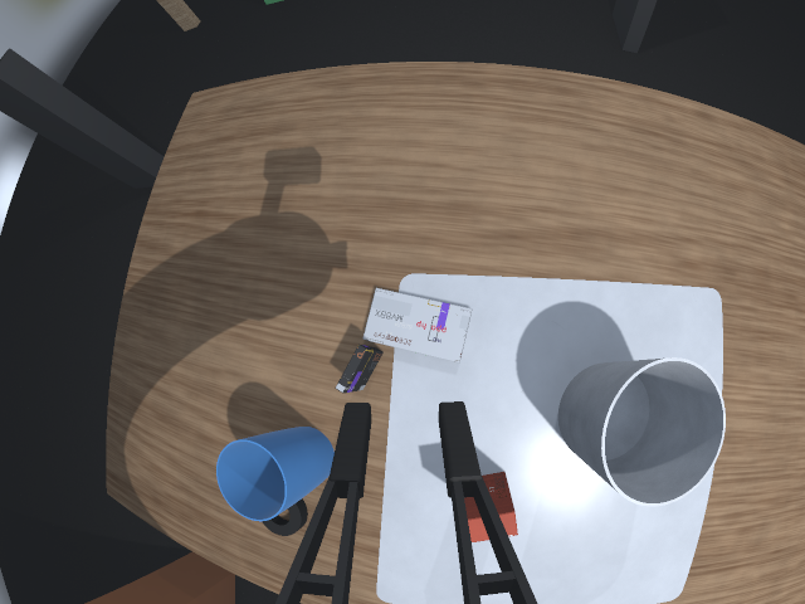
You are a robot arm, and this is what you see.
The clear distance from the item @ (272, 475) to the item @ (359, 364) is 0.068 m.
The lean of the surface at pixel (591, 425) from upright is 0°.
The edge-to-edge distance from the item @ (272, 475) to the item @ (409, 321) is 0.120 m.
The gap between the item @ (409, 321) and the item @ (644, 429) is 0.118 m.
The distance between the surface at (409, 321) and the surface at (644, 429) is 0.291 m.
